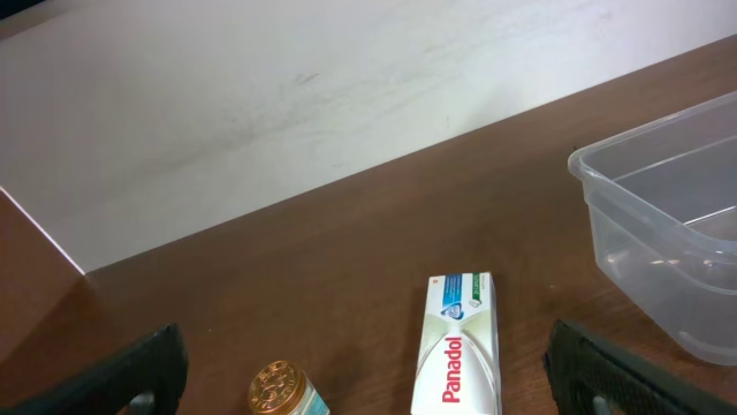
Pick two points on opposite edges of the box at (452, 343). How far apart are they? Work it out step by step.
Actual size: about 5.2 cm
Opposite edges: (420, 343), (496, 343)
Apparent size = 496 - 420 = 76 px
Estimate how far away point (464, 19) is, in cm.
54.3
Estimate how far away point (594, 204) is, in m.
0.256
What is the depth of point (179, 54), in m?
0.532
